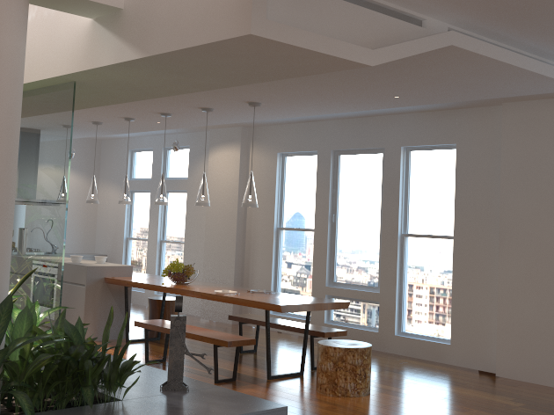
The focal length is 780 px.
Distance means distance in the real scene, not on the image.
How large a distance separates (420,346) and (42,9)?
5427mm

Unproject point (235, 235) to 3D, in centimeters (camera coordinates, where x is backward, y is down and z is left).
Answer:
(-1072, 38, 57)

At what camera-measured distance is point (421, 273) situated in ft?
28.5

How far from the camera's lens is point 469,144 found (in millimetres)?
8210

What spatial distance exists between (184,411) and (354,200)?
5502mm

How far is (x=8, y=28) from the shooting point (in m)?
3.95

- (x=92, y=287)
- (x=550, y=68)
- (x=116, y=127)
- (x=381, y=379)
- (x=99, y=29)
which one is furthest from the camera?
(x=116, y=127)

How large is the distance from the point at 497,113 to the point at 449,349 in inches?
99.0

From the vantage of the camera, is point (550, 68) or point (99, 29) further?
point (550, 68)

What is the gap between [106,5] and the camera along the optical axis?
434cm

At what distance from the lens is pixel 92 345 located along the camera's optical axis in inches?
173

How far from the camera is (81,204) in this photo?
44.1 feet

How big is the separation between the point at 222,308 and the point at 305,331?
361cm

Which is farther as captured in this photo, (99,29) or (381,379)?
(381,379)

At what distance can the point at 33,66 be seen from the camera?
5.18 metres

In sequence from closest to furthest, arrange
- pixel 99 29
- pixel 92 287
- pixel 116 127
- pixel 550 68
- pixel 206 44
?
pixel 206 44 → pixel 99 29 → pixel 550 68 → pixel 92 287 → pixel 116 127

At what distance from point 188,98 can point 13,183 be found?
3.36 m

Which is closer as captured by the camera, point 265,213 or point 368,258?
point 368,258

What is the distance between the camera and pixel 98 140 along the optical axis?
44.7ft

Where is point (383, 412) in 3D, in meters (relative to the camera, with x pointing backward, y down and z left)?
(-6.02, 1.56, -0.81)

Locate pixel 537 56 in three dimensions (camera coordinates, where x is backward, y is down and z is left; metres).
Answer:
(-5.65, -1.11, -1.91)

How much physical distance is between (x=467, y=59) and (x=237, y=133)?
19.7 feet

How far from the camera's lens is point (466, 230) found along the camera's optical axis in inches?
322
